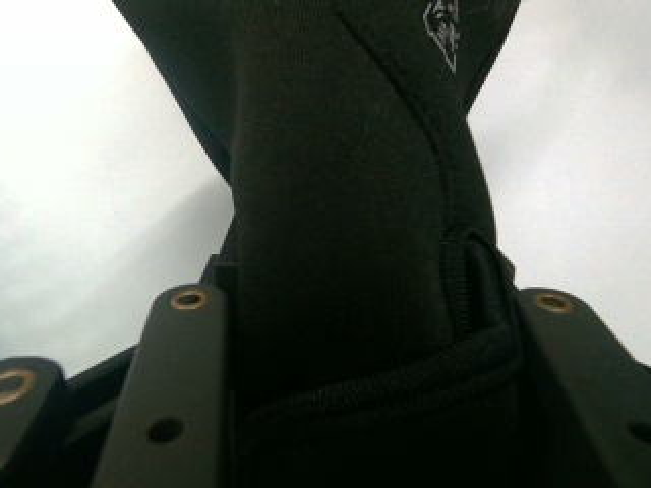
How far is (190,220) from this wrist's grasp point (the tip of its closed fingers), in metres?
0.101

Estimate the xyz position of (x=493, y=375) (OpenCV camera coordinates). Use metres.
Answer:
(0.026, 0.021, 0.070)

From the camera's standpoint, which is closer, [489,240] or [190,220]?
[489,240]

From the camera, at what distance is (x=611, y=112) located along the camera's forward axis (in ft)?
0.716

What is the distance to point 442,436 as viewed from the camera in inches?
2.70

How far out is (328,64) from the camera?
0.248 feet

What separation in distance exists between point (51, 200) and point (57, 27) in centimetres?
10.0

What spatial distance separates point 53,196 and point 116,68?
73mm

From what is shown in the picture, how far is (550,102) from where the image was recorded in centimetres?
21.8

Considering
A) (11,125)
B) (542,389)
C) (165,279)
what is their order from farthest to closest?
(11,125)
(165,279)
(542,389)

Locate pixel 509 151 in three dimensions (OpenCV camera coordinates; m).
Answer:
(0.086, -0.043, 0.207)

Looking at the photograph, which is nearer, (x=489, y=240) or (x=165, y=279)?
(x=489, y=240)

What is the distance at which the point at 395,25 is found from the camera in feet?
0.261

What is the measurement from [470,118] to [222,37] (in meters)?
0.157

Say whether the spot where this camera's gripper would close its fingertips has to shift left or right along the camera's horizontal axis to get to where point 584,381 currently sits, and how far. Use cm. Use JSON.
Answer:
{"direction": "right", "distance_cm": 2.7}

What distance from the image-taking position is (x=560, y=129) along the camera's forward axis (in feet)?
0.699

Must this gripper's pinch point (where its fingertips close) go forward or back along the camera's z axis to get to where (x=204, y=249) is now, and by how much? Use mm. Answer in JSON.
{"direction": "forward", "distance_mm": 71}

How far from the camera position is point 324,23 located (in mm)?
77

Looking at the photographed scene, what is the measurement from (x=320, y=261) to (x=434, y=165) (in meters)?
0.027

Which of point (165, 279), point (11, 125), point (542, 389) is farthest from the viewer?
point (11, 125)

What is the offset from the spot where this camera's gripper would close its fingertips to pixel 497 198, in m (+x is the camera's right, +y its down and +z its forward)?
(0.069, -0.027, 0.086)

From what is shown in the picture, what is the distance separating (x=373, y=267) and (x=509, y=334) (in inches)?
0.99

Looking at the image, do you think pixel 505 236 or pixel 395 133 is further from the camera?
pixel 505 236

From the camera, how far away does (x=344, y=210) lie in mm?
73

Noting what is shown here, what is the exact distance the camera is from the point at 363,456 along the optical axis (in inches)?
2.72

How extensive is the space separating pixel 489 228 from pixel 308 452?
0.053 meters

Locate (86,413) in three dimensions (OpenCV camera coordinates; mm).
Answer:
(-37, 26, 67)
